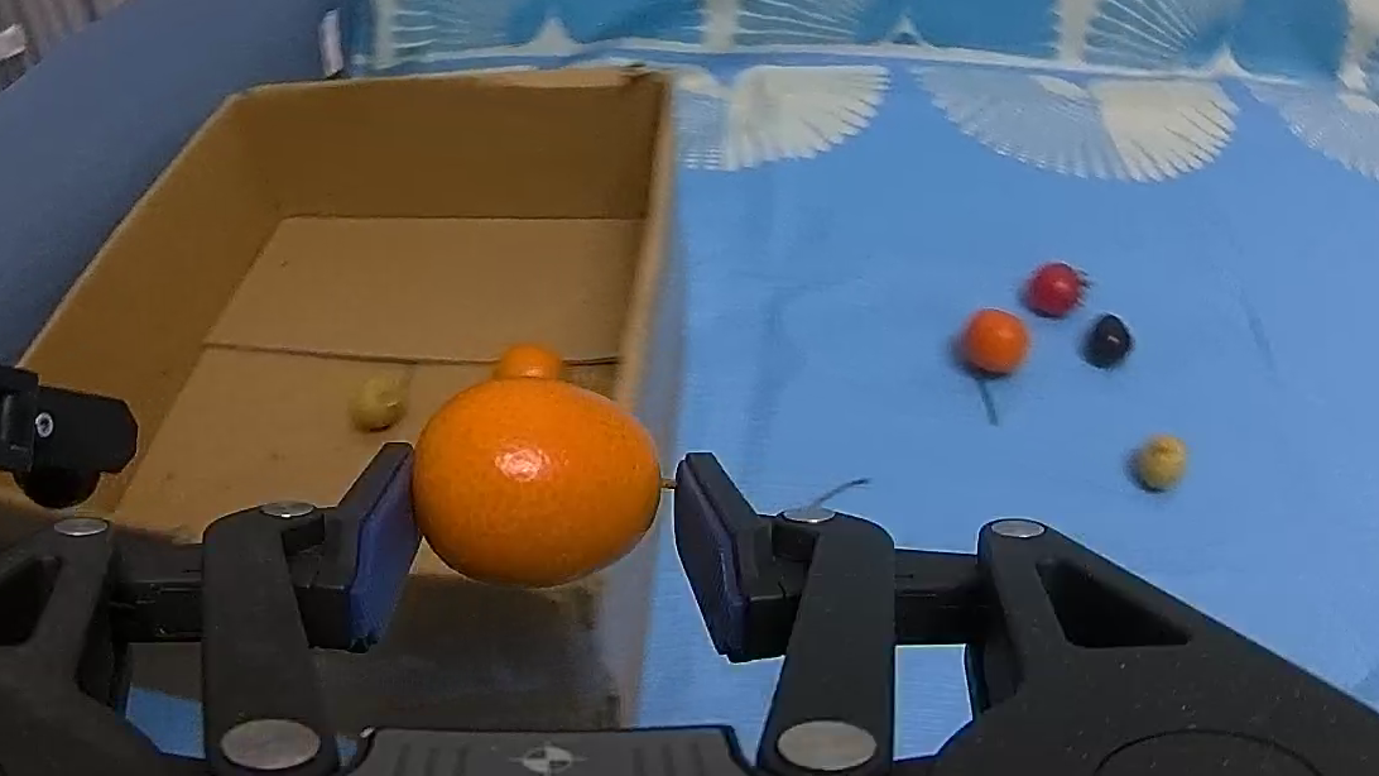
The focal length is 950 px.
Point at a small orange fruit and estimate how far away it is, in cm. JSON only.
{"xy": [998, 339], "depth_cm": 46.5}
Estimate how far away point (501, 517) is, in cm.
12.6
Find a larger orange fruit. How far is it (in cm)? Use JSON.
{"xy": [534, 482], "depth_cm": 12.7}
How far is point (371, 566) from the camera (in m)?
0.10
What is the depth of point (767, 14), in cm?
75.0
